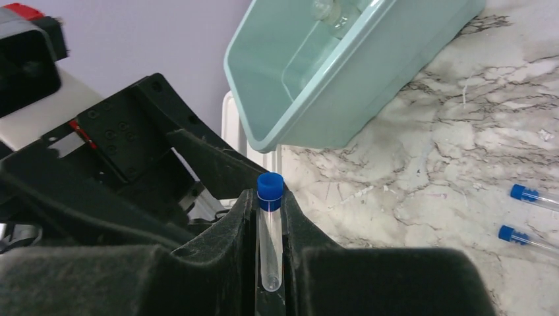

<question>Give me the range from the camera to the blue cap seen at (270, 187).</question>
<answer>From the lens, the blue cap seen at (270, 187) is about 0.131 meters away.</answer>
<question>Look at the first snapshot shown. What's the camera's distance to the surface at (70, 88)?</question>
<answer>The distance between the lens and the surface at (70, 88) is 0.175 meters.</answer>
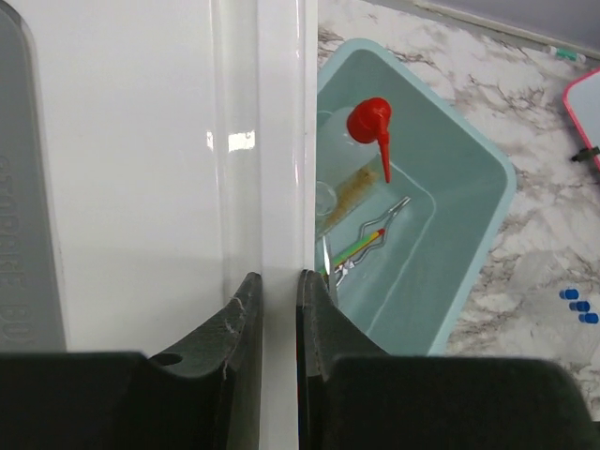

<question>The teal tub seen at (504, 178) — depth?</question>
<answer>From the viewpoint of this photo, the teal tub seen at (504, 178) is 0.384 meters away.</answer>
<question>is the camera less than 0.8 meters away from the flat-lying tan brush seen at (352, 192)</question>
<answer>yep</answer>
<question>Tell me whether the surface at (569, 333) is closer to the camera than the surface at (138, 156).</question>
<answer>nope</answer>
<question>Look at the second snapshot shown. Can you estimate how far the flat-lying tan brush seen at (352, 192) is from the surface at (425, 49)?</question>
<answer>The straight-line distance between the surface at (425, 49) and the flat-lying tan brush seen at (352, 192) is 0.272 meters.</answer>
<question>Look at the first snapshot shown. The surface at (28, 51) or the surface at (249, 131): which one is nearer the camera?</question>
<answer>For the surface at (28, 51) versus the surface at (249, 131), closer to the camera is the surface at (28, 51).</answer>
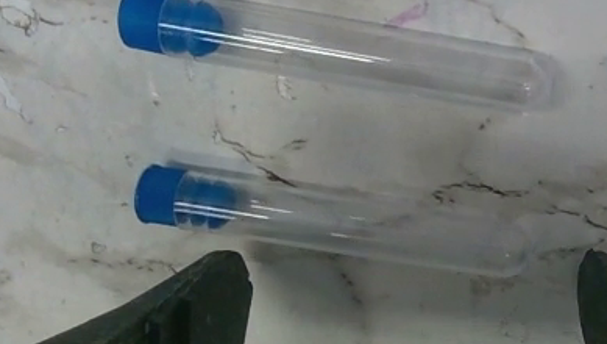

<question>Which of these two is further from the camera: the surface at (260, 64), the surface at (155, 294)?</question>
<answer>Of the two, the surface at (260, 64) and the surface at (155, 294), the farther is the surface at (260, 64).</answer>
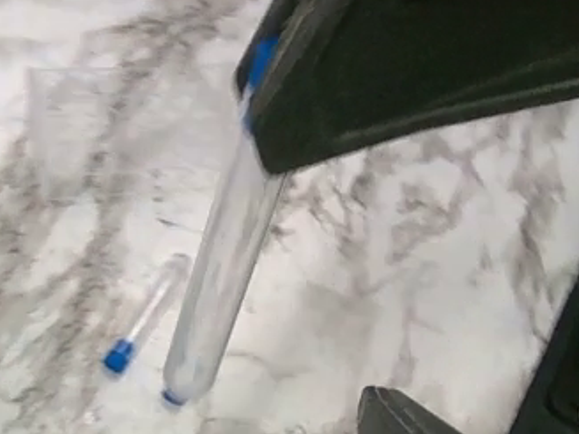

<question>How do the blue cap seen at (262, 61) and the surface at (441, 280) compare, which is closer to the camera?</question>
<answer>Out of the blue cap seen at (262, 61) and the surface at (441, 280), closest to the camera is the blue cap seen at (262, 61).</answer>
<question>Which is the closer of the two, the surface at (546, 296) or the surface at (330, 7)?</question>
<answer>Comparing how far the surface at (546, 296) and the surface at (330, 7) are from the camera, the nearer is the surface at (330, 7).</answer>
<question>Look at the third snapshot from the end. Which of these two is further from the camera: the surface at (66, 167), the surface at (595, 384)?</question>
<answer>Looking at the surface at (66, 167) and the surface at (595, 384), the one further back is the surface at (595, 384).</answer>
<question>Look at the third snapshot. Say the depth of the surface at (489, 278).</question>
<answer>The surface at (489, 278) sits 0.150 meters from the camera.</answer>
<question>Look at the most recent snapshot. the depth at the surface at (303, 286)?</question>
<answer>From where the picture was taken, the surface at (303, 286) is about 0.484 meters away.</answer>
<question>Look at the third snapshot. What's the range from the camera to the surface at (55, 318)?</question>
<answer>From the lens, the surface at (55, 318) is about 0.190 meters away.</answer>
